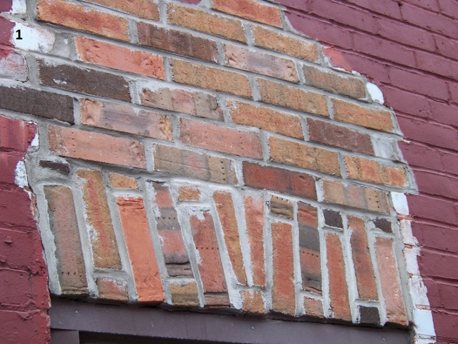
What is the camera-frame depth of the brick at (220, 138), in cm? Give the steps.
Edges: (179, 130), (261, 146)
Actual span across the view ≈ 17.3 cm
Apparent span = √((261 - 179)² + (146 - 130)²) = 84 px
Focal length ≈ 1150 px
Distance = focal length · actual span / apparent span = 1150 · 17.3 / 84 = 236.8 cm
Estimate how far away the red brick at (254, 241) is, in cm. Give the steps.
Edges: (253, 197), (255, 285)
Actual span across the view ≈ 18.1 cm
Apparent span = √((255 - 253)² + (285 - 197)²) = 88 px
Distance = focal length · actual span / apparent span = 1150 · 18.1 / 88 = 236.5 cm
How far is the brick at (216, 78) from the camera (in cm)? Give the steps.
Edges: (172, 70), (250, 87)
Actual span across the view ≈ 17.7 cm
Apparent span = √((250 - 172)² + (87 - 70)²) = 80 px
Distance = focal length · actual span / apparent span = 1150 · 17.7 / 80 = 254.4 cm
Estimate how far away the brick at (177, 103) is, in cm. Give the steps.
Edges: (139, 94), (221, 109)
Actual span across the view ≈ 17.3 cm
Apparent span = √((221 - 139)² + (109 - 94)²) = 83 px
Distance = focal length · actual span / apparent span = 1150 · 17.3 / 83 = 239.7 cm
